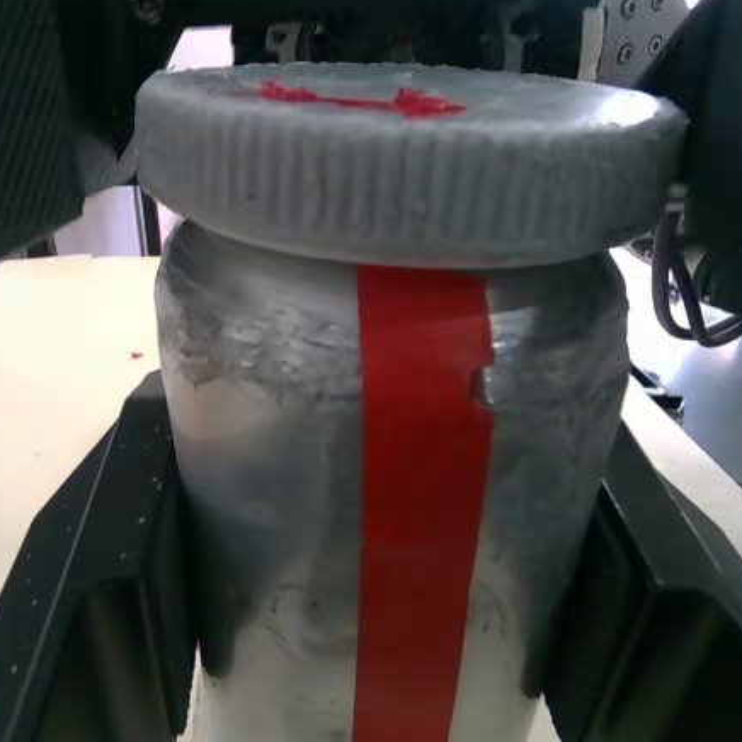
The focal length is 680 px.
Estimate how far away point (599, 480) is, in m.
0.06
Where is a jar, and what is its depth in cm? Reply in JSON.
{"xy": [387, 523], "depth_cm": 5.6}
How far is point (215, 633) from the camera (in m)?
0.07
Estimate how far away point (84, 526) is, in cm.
6.0
